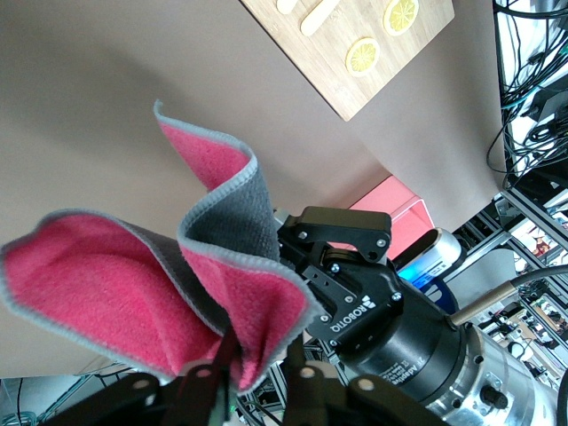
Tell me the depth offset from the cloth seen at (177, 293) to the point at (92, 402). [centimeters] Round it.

Around -8cm

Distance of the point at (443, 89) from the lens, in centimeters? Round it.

Around 70cm

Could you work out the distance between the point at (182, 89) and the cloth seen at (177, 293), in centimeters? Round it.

Around 37cm

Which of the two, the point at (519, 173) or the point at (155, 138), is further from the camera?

The point at (519, 173)

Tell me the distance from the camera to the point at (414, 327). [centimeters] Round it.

Around 24cm

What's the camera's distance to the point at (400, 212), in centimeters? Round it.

Around 80cm

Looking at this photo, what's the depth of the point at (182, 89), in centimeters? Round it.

Around 46cm

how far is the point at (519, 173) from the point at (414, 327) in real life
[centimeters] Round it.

Around 118cm

